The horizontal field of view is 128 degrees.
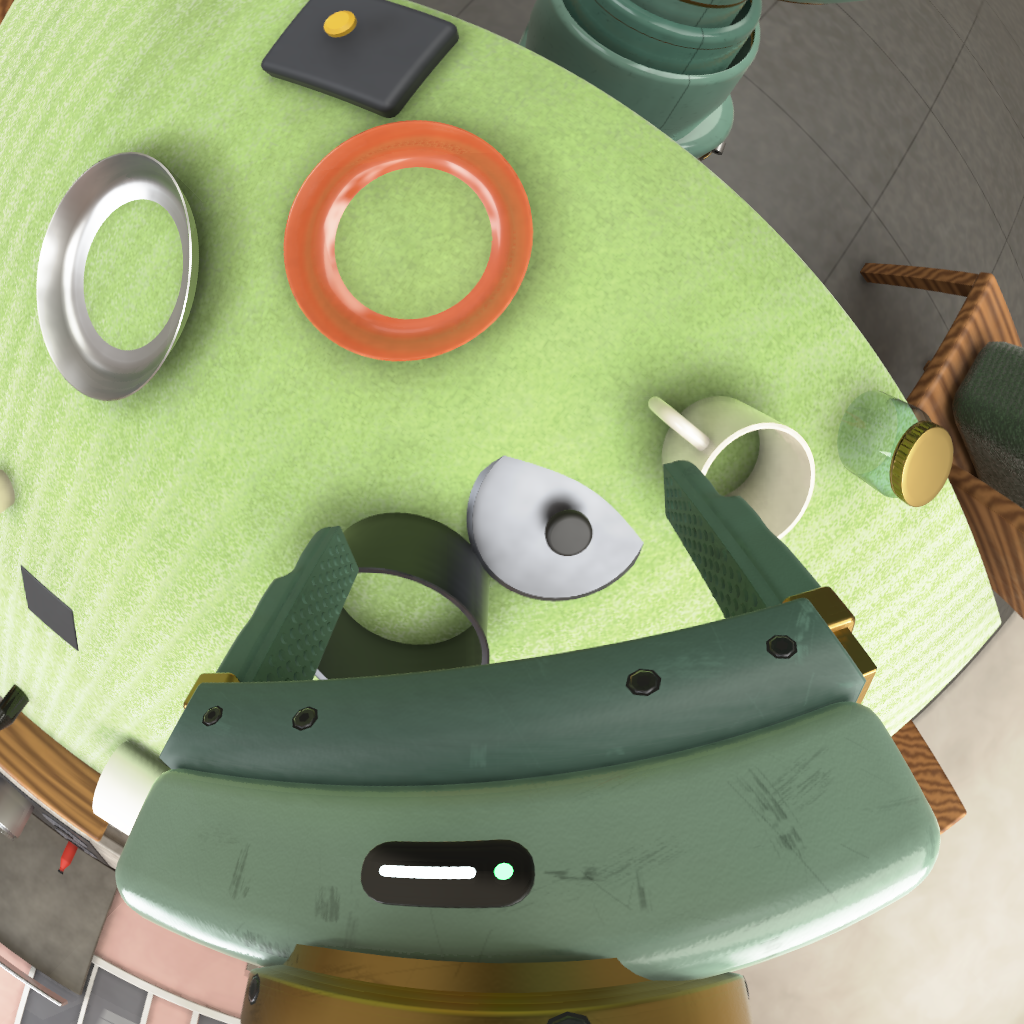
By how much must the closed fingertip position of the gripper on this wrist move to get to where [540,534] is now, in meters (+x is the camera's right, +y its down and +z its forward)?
(0.028, 0.016, 0.232)

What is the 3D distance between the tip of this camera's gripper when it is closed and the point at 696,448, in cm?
19.7

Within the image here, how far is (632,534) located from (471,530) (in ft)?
0.46

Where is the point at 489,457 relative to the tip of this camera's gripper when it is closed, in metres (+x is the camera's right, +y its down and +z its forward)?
(-0.014, -0.046, 0.206)

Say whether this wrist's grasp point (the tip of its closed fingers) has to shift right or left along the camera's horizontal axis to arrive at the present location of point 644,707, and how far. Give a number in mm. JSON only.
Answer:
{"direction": "right", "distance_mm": 20}

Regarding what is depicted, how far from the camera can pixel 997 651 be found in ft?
5.43

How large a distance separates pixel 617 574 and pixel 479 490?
14.8 centimetres

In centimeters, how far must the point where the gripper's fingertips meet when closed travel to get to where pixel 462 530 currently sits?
23.9

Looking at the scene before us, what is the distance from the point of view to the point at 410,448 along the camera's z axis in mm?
354

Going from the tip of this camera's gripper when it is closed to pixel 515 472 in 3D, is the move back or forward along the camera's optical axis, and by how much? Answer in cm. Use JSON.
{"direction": "forward", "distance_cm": 21.0}

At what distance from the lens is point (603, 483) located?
36.9cm

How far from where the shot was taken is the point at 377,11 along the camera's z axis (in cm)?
17.3

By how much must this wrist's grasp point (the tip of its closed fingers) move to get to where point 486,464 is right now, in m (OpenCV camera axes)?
(-0.017, -0.040, 0.208)

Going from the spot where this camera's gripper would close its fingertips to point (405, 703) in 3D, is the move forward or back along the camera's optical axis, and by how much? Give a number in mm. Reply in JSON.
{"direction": "back", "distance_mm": 91}

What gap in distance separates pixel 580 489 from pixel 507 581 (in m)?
0.10

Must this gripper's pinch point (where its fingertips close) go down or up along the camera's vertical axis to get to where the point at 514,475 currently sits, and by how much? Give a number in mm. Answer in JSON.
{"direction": "up", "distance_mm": 32}

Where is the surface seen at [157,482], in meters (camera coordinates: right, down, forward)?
(-0.355, -0.030, 0.362)

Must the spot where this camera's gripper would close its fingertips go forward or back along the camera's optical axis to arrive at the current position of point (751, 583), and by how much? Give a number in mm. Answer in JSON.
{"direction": "back", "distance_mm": 67}

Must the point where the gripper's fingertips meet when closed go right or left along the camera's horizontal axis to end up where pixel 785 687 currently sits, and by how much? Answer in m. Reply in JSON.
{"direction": "right", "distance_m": 0.039}

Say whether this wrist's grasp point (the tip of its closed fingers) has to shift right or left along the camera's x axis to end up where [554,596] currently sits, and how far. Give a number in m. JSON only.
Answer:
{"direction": "right", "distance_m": 0.042}
